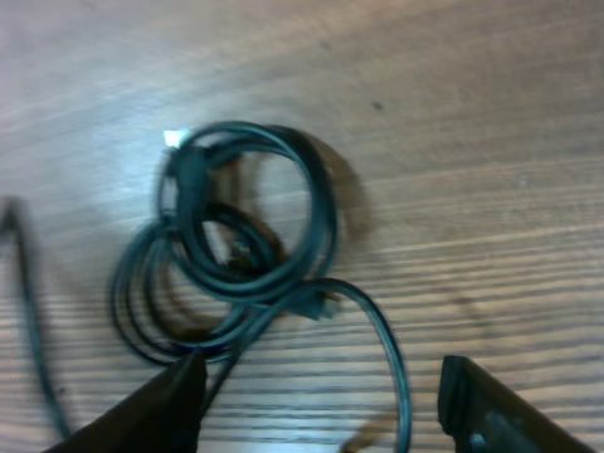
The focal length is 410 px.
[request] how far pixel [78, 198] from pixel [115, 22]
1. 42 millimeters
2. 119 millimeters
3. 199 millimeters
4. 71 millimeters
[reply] 2. 119 millimeters
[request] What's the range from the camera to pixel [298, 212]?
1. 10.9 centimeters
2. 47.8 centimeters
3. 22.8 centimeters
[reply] 3. 22.8 centimeters
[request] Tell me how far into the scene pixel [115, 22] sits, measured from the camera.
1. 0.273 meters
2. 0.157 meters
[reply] 1. 0.273 meters
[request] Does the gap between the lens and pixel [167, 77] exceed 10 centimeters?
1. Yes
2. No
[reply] 1. Yes
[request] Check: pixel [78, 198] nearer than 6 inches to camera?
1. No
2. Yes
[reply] 1. No
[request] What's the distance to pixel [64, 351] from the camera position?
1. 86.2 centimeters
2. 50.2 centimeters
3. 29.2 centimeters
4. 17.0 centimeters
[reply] 3. 29.2 centimeters
